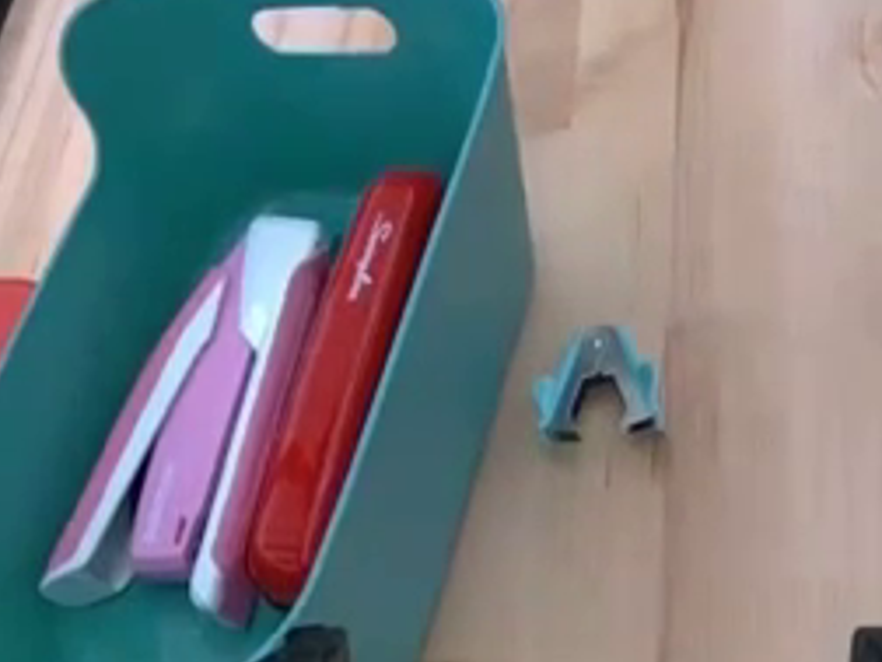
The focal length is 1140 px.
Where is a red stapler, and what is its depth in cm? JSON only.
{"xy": [341, 376], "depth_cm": 39.9}
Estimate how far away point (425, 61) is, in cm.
42.1
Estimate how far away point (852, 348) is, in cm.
41.7
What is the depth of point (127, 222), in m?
0.457
